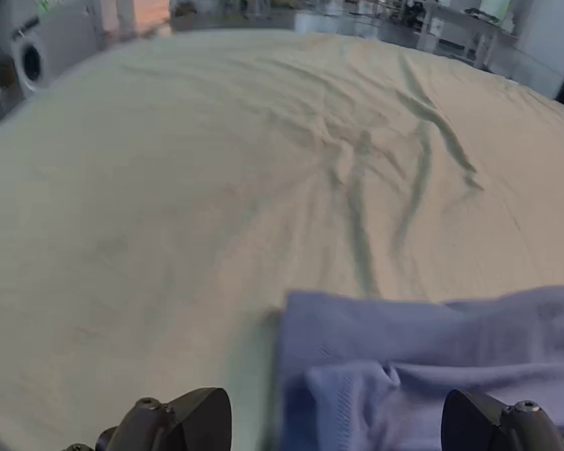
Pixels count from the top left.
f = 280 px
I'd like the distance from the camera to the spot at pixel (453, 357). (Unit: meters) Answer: roughly 0.141 m
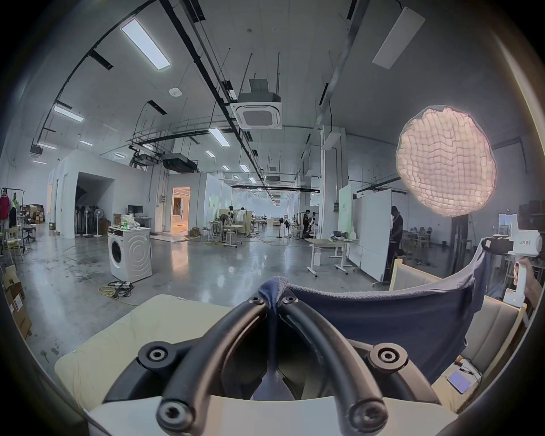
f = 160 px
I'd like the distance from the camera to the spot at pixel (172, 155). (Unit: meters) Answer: roughly 5.463 m
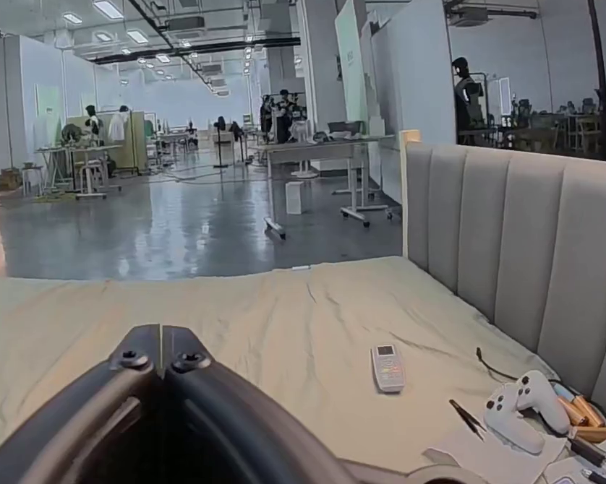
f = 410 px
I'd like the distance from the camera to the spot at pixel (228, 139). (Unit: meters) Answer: roughly 6.864 m
